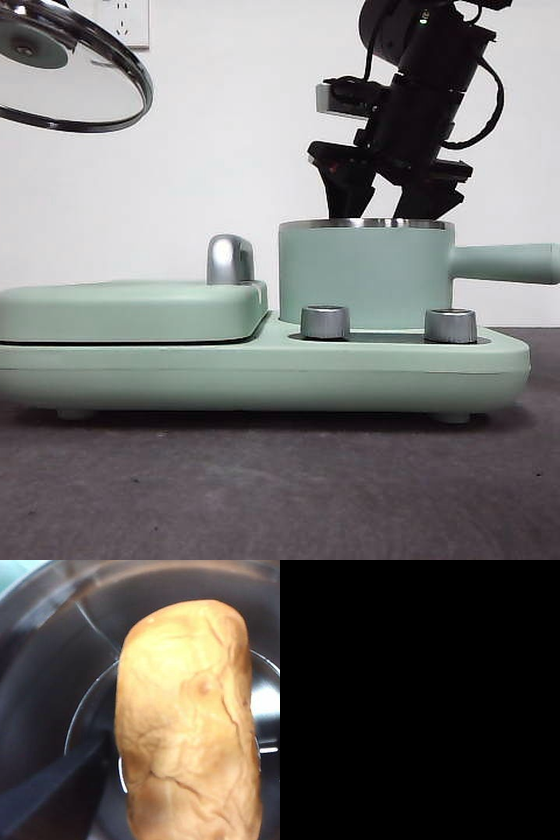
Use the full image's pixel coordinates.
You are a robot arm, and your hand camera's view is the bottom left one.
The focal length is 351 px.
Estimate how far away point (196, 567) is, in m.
0.117
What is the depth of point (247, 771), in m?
0.096
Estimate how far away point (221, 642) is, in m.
0.102
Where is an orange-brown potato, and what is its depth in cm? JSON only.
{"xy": [187, 720], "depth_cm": 9.5}
